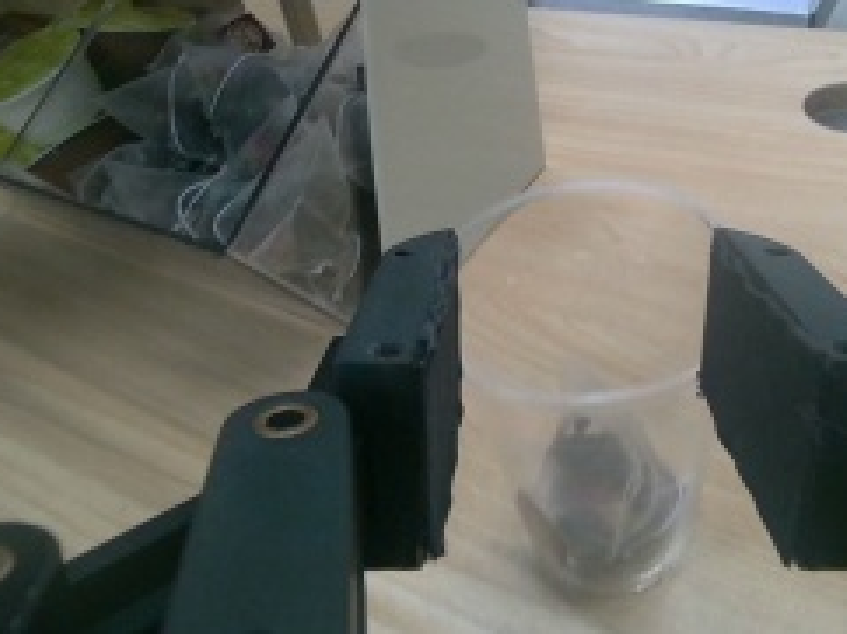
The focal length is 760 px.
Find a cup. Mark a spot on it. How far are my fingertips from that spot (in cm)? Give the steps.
Where the fingertips would meet: pixel (580, 292), depth ≈ 11.2 cm
Cup: pixel (575, 408), depth ≈ 14.2 cm
Ahead = object depth − fingertip depth = 14.2 − 11.2 = 3.0 cm
Right of the fingertips ≈ 0.2 cm
Down from the fingertips ≈ 2.3 cm
Straight-line distance = √(ahead² + right² + down²) = √(3.0² + 0.2² + 2.3²) = 3.8 cm
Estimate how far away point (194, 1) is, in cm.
33.2
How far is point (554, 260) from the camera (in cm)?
31.6
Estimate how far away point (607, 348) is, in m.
0.272
